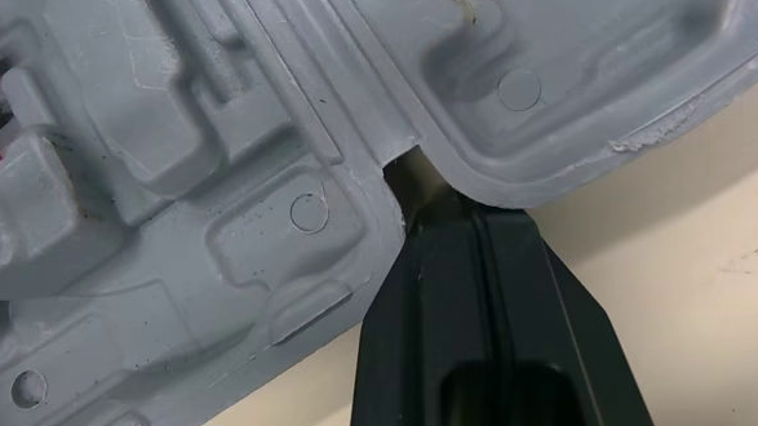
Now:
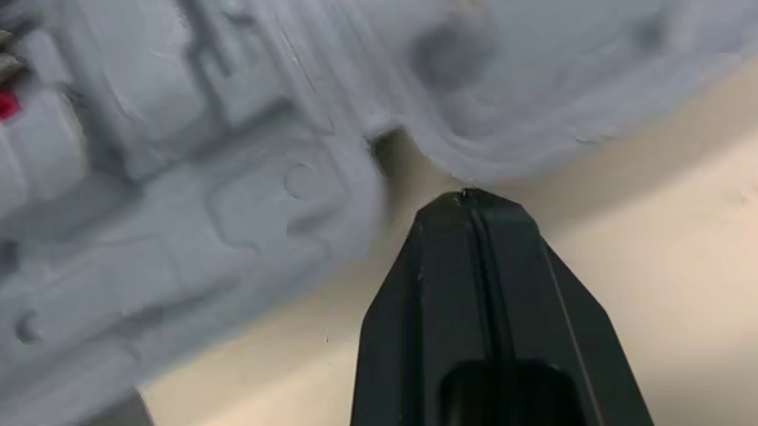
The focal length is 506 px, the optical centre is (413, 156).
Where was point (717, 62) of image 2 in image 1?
moved
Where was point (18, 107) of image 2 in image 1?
out of view
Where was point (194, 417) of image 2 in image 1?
out of view
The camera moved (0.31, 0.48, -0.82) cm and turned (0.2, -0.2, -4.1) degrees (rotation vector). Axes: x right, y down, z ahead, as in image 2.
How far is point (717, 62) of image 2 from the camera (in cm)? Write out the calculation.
Same point in image 1: it moved, so can't triangulate
Estimated depth ≈ 8.4 cm
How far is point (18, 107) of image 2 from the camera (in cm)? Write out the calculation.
Same point in image 1: out of view, so can't triangulate
Estimated depth ≈ 10.9 cm
